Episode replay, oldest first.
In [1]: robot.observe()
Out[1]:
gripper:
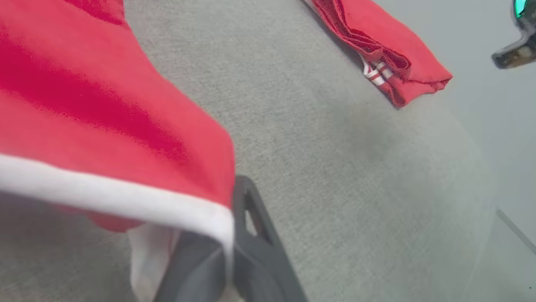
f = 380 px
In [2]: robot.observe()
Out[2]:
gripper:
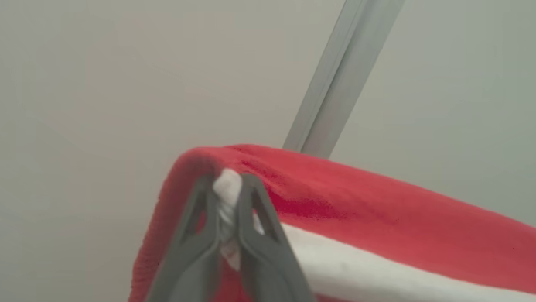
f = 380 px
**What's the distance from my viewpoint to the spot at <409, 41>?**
43.4 cm.

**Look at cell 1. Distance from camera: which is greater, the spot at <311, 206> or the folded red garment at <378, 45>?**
The folded red garment at <378, 45>.

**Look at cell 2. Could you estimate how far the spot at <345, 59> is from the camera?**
41.9 cm.

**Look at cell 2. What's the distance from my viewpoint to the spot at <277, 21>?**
36.6 cm.

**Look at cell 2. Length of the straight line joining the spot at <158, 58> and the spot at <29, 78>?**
10.3 cm.

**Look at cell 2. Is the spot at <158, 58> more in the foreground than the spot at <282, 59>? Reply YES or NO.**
YES.

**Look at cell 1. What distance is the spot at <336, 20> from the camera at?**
37.2 cm.

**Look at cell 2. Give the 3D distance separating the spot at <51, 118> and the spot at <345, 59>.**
29.5 cm.

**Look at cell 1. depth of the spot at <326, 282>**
18.5 cm.

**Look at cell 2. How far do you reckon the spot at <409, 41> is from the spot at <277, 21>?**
16.2 cm.

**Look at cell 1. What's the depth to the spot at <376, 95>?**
37.1 cm.

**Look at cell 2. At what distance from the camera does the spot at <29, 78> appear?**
27.5 cm.

